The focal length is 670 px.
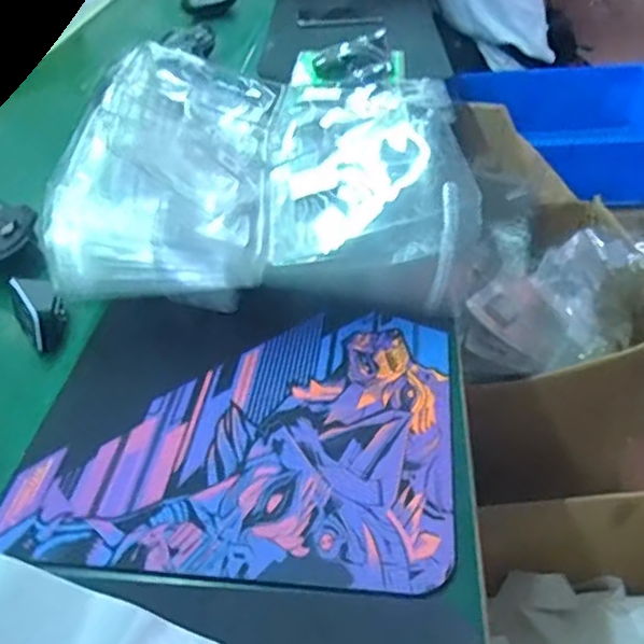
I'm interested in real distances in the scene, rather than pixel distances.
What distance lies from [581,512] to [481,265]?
0.373m

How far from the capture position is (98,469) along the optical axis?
46.6 cm

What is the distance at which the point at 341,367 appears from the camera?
52.8cm

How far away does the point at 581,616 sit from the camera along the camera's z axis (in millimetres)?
811

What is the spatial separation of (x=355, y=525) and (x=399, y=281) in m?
0.211

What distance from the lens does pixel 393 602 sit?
0.384 meters

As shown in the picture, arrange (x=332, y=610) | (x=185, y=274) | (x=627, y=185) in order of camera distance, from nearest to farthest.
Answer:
(x=332, y=610) → (x=185, y=274) → (x=627, y=185)

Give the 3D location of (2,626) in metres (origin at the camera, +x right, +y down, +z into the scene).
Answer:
(-0.093, 0.088, 0.195)

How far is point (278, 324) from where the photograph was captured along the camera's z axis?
0.606 metres

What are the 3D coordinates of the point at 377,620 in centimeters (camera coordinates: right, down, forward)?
(3.1, 16.8, 37.7)

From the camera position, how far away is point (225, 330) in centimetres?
59.1

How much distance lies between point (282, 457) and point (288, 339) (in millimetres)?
125

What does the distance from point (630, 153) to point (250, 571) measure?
102.0cm

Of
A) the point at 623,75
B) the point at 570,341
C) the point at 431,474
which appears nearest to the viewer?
the point at 431,474

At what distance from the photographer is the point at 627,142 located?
111.5 centimetres

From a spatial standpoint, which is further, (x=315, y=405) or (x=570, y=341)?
(x=570, y=341)

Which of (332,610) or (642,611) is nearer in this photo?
(332,610)

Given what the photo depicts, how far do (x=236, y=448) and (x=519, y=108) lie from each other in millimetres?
1209

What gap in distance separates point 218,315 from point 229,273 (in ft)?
0.180

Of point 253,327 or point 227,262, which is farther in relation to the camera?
point 253,327

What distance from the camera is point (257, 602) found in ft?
1.268

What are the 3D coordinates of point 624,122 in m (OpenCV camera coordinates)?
(0.618, -0.408, 1.374)

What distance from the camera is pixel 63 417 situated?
1.643 feet
